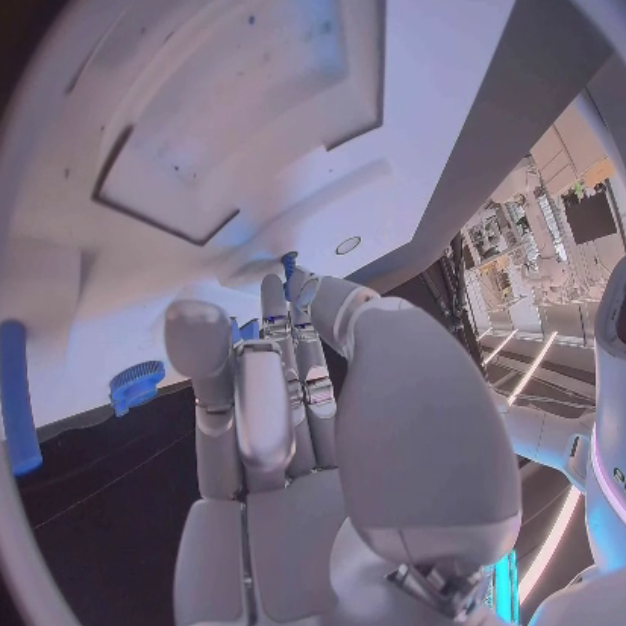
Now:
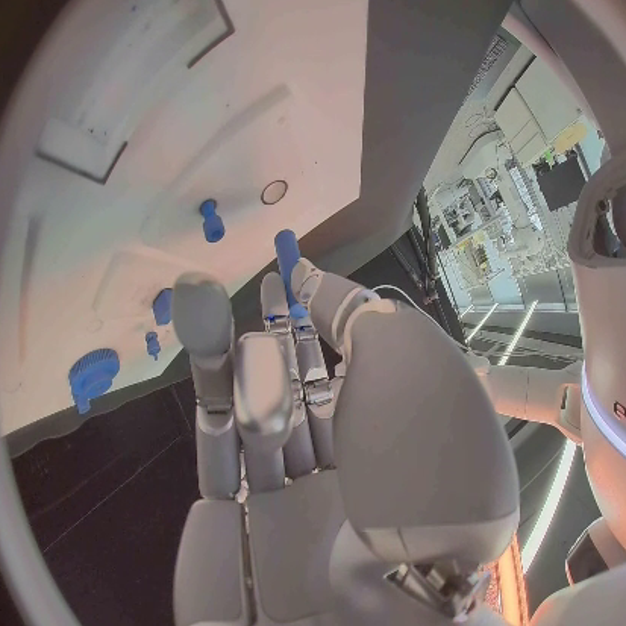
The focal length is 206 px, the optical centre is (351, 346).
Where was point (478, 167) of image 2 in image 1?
[507, 192]
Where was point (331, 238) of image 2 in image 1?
[376, 271]
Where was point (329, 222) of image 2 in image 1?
[380, 260]
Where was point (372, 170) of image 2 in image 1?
[427, 222]
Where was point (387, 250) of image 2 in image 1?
[418, 277]
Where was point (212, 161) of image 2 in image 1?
[306, 222]
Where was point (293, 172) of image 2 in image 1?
[368, 229]
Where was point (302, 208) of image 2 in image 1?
[363, 253]
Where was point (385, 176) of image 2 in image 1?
[436, 225]
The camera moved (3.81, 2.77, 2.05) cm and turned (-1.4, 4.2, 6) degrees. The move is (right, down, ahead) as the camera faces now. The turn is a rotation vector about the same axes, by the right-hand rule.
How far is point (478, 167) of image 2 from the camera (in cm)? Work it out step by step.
In image 1: (507, 192)
Lens distortion: too large to triangulate
Estimated depth ~ 208.7 cm
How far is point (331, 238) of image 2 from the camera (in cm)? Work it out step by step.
In image 1: (376, 271)
Lens distortion: too large to triangulate
Estimated depth ~ 30.7 cm
